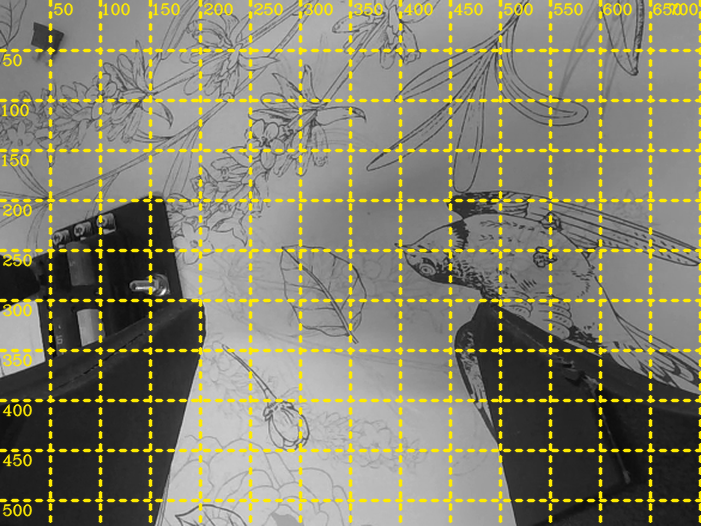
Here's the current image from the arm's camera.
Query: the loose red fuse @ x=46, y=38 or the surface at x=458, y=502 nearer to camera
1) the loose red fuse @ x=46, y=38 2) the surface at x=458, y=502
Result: 2
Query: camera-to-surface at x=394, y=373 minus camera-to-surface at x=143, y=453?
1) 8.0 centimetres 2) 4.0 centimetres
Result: 1
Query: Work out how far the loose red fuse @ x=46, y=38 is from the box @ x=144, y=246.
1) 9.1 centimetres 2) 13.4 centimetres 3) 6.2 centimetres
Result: 2
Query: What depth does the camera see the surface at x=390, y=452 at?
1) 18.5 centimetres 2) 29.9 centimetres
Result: 1
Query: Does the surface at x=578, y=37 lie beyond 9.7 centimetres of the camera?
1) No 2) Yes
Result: 2
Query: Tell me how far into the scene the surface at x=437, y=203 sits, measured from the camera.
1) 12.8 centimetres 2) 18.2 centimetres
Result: 2
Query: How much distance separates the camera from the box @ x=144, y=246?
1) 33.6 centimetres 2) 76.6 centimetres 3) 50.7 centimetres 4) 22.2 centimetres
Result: 4
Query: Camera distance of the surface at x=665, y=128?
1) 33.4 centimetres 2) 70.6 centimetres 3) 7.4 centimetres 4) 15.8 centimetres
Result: 4
